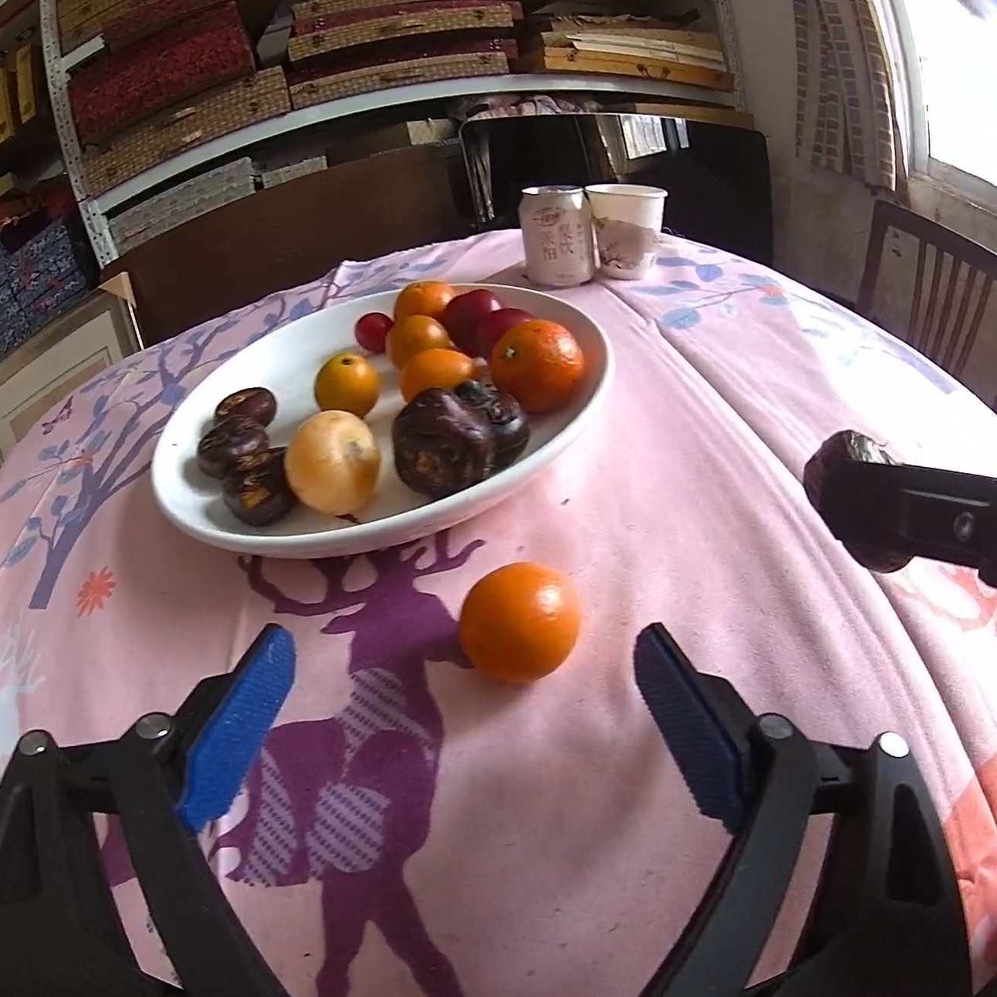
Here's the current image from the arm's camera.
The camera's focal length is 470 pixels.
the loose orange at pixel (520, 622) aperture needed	37mm
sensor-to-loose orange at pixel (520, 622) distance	125mm
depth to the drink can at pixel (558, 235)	345mm
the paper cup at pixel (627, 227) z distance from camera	335mm
